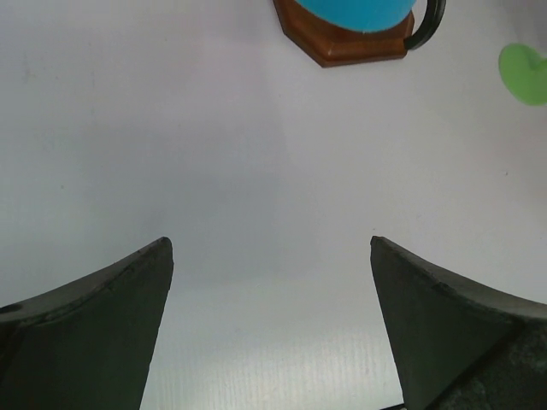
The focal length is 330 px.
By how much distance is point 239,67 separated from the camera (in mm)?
272

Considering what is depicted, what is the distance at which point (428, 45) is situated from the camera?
0.34 meters

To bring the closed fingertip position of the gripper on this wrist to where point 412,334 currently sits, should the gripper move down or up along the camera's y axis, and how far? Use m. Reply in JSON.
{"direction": "down", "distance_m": 0.023}

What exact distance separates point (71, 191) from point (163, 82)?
0.10 m

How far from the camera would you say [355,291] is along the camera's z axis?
0.26 m

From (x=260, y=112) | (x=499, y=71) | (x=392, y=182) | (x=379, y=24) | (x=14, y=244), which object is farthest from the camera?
(x=499, y=71)

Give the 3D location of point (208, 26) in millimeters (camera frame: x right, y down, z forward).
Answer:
(-56, -147, 272)

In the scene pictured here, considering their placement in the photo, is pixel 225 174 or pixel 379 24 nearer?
pixel 379 24

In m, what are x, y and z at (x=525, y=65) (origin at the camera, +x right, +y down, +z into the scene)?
(0.275, -0.155, 0.364)

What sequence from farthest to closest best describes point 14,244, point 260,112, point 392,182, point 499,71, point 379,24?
1. point 499,71
2. point 392,182
3. point 260,112
4. point 14,244
5. point 379,24

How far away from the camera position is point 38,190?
21.5 centimetres

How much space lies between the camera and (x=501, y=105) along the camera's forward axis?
34.5cm

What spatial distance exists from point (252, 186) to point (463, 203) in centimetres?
19.8

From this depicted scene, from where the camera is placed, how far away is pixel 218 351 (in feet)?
0.73

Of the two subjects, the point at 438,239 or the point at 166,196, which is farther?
the point at 438,239

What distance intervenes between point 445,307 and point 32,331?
94 millimetres

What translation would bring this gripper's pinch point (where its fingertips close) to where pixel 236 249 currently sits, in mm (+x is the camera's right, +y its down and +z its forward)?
(-27, 14, 92)

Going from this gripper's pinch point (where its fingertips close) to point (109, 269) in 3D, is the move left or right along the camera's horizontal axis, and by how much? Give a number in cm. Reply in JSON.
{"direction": "left", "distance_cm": 5.1}

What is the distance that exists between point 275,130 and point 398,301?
18.4 cm

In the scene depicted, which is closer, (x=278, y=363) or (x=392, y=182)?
(x=278, y=363)

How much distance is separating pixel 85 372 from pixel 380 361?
0.23 m

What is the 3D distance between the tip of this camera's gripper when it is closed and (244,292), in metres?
0.10

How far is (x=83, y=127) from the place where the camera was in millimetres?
230

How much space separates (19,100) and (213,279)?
0.589 ft

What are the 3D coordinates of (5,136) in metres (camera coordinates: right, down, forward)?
(-0.178, -0.046, 0.217)

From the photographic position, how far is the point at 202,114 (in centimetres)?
25.6

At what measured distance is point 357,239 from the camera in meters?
0.27
